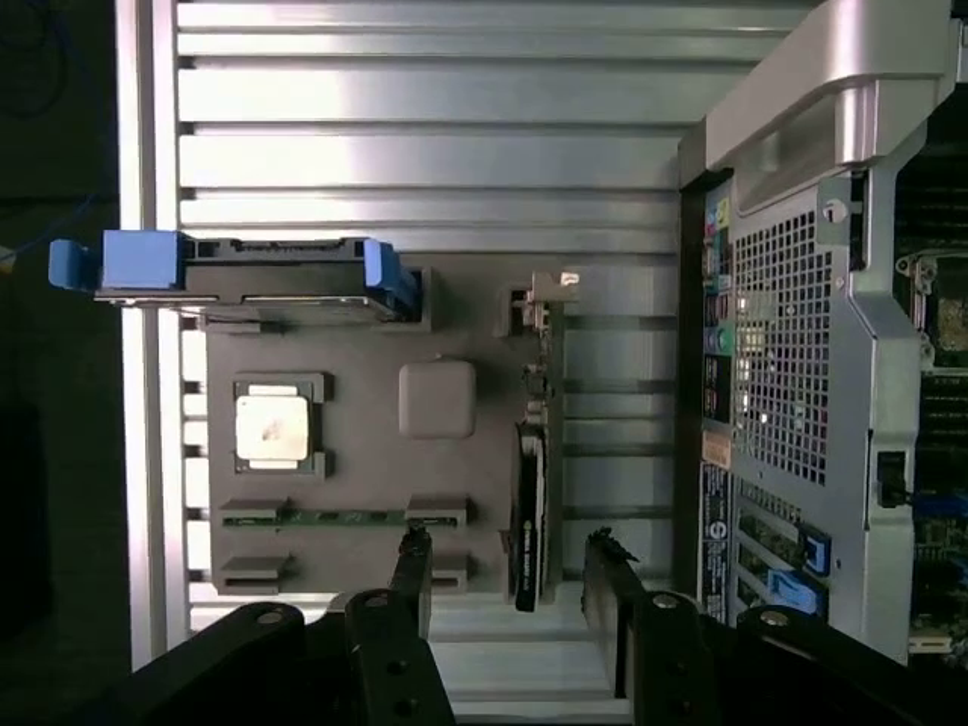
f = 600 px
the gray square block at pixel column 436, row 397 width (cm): 2.8
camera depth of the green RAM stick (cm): 34.8
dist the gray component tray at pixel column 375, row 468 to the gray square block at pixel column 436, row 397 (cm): 15.7
